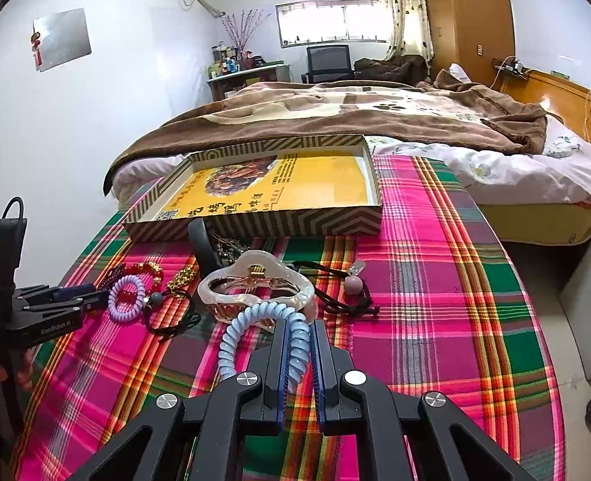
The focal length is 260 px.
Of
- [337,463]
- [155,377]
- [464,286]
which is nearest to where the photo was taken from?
[337,463]

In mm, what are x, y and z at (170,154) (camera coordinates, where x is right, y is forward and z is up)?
(-387, 716, 275)

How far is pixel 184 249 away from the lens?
0.285 metres

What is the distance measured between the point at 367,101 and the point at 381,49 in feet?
5.501

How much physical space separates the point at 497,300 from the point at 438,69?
2.560m

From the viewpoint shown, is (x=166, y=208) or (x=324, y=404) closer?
(x=324, y=404)

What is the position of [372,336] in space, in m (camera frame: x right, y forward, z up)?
(0.055, 0.172, -0.068)

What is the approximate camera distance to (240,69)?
2.276 m

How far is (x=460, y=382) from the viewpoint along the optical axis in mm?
129

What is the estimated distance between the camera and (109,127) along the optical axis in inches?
47.60

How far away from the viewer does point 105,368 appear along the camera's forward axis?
0.168 metres

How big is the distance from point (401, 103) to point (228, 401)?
1297 mm

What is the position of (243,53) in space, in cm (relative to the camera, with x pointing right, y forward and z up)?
(-55.4, 222.4, 202.1)

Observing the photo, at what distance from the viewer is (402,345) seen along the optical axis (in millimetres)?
162

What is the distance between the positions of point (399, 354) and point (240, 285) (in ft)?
0.421

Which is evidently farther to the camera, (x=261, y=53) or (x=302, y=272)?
(x=261, y=53)

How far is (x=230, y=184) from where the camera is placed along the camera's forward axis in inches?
15.28

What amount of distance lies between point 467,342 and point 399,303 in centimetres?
6.4

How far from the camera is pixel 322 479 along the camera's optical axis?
9.9 centimetres

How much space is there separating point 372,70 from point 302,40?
2.902 ft

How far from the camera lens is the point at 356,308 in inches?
7.27

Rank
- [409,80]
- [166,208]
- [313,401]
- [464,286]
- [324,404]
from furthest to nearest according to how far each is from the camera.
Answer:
[409,80] → [166,208] → [464,286] → [313,401] → [324,404]

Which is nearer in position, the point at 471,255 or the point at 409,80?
the point at 471,255
